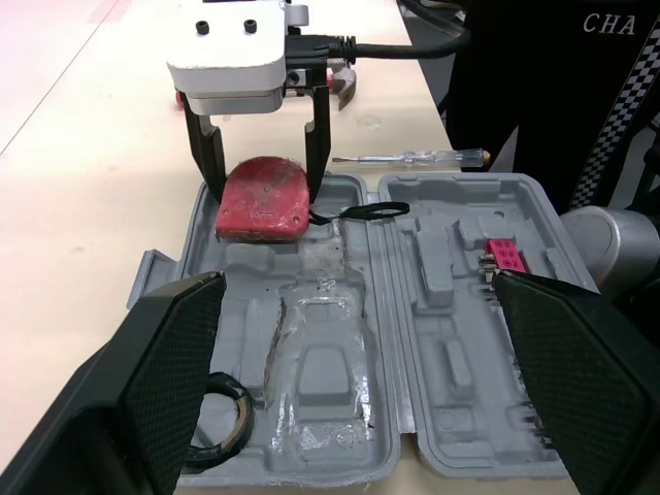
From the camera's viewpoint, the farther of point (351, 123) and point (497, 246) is point (351, 123).
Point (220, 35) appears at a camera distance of 18cm.
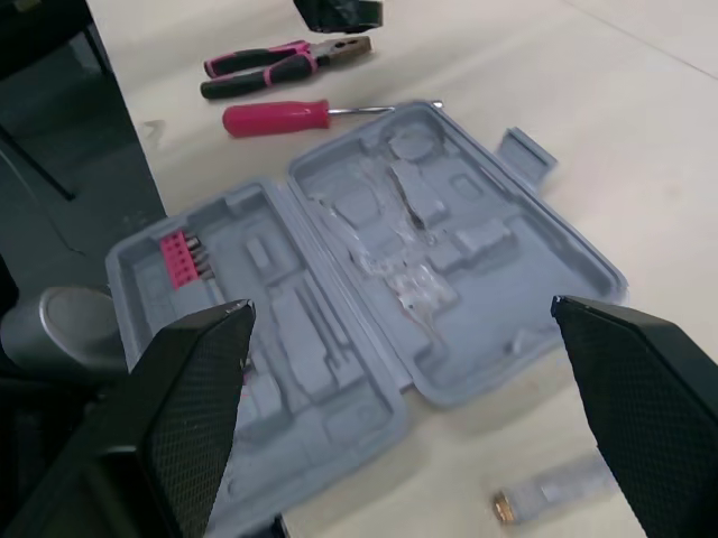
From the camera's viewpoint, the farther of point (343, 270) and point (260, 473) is point (343, 270).
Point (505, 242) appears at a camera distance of 26cm.
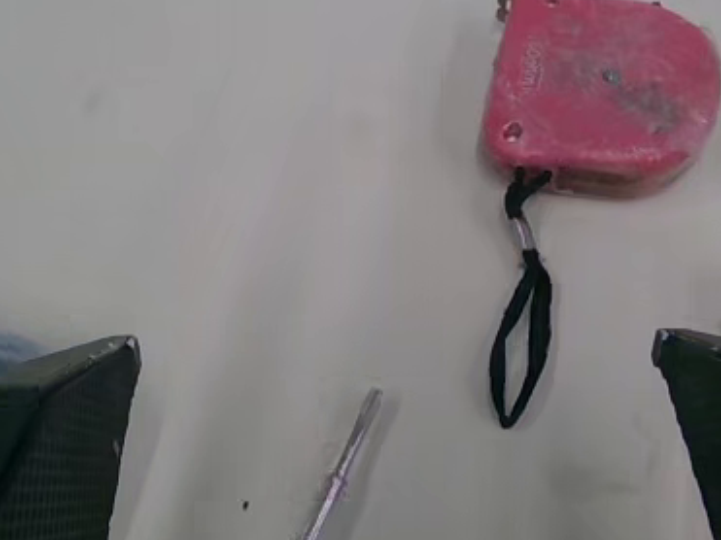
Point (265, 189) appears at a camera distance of 22cm.
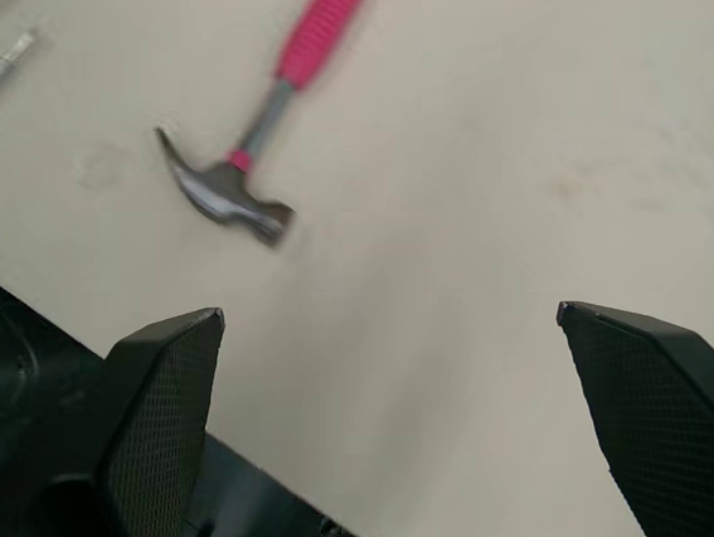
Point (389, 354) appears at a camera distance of 21cm.
